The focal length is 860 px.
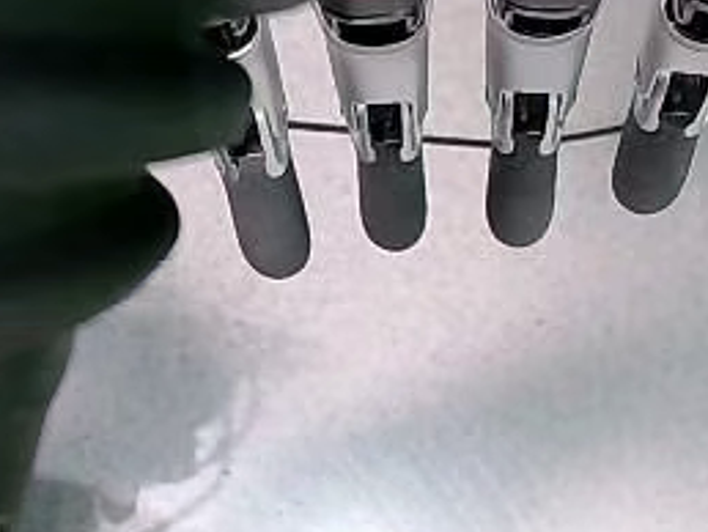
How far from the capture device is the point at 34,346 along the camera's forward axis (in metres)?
0.063

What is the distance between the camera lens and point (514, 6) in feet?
0.417

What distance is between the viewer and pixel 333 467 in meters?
0.535

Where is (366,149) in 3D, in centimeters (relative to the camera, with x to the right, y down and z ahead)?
(0.3, -2.2, 17.6)

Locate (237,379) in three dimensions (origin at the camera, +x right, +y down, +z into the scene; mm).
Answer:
(-72, 70, 539)

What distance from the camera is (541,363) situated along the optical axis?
1.885 ft

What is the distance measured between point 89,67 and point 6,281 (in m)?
0.014

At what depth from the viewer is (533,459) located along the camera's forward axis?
557 millimetres

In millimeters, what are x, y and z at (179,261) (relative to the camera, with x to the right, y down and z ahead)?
(-106, 0, 554)

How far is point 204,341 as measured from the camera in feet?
1.779

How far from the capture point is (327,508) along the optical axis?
52.9 centimetres

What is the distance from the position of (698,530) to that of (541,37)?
0.522 metres

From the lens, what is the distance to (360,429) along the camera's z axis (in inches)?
21.40

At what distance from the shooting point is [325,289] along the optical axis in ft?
1.845

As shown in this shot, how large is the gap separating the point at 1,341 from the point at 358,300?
506mm
